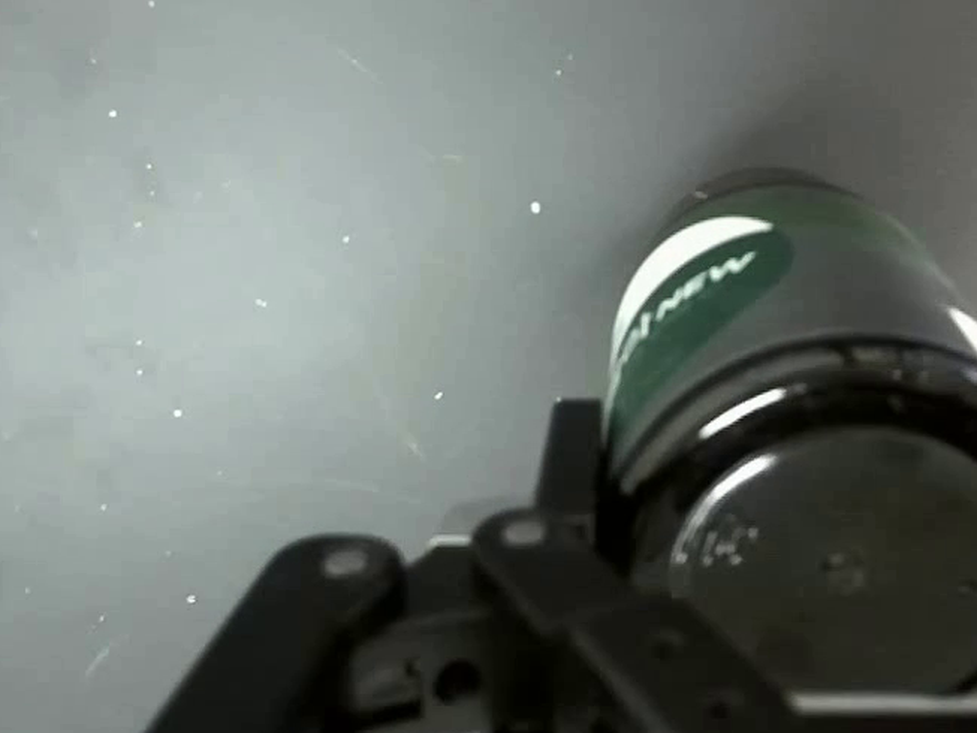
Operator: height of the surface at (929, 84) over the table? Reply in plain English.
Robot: The surface at (929, 84) is 0.0 inches above the table.
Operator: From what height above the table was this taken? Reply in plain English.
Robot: The lens's height over the table is 11.9 inches.
